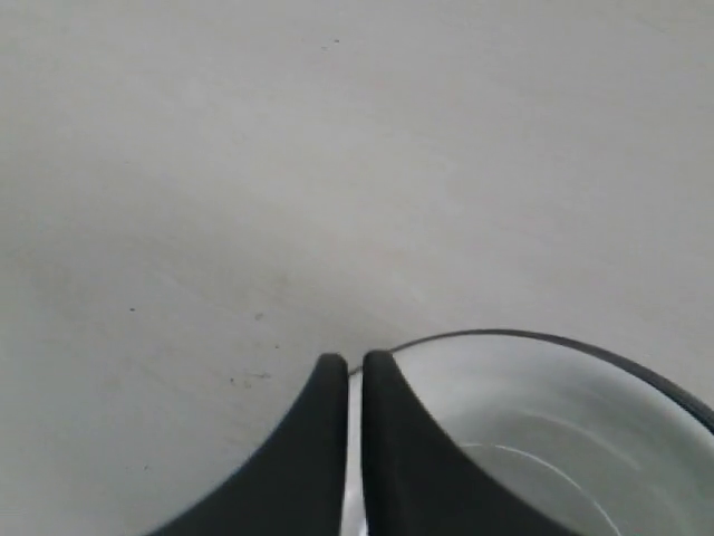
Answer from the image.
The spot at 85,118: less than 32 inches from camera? yes
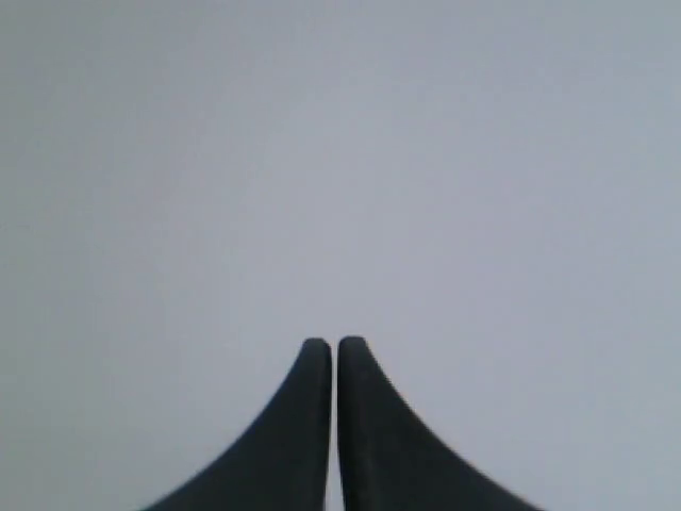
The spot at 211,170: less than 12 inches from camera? no
